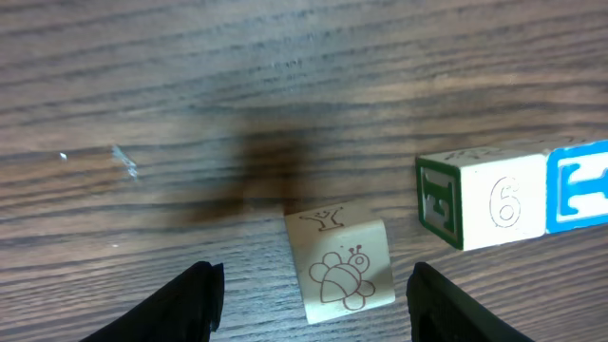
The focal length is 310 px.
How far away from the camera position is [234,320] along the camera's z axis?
128mm

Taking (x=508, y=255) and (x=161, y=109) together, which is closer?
(x=161, y=109)

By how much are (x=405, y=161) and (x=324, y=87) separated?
0.045 m

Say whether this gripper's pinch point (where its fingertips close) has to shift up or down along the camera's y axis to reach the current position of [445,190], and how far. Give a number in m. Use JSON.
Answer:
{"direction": "up", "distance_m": 0.027}

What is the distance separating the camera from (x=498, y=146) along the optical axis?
124 mm

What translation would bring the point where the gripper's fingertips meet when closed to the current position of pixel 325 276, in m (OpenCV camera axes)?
(0.007, -0.001, 0.002)

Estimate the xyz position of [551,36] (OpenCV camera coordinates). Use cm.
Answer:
(10.3, -5.7, 12.8)

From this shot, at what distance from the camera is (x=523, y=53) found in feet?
0.417

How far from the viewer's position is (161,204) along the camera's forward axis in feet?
0.383

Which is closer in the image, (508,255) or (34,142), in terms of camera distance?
(34,142)

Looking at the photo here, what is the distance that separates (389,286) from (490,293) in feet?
0.248

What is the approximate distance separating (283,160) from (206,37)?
0.052 m

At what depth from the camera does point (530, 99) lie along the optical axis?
13.1 cm

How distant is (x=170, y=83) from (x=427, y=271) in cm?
10.5

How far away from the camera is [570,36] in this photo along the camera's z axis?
12.9cm

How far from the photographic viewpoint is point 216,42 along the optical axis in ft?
0.362

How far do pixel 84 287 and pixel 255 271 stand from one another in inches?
2.57

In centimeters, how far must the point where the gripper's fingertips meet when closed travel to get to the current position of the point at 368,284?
2.2

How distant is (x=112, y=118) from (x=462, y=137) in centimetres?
13.6

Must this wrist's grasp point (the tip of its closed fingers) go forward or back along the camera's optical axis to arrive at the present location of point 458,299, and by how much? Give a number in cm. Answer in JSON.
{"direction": "back", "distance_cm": 2.5}

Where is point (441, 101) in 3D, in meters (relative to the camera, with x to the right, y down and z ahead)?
(0.056, -0.029, 0.125)

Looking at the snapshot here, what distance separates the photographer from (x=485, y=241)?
104 millimetres

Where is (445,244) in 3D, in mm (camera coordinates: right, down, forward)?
(62, 32, 136)

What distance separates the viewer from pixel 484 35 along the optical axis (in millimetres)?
124
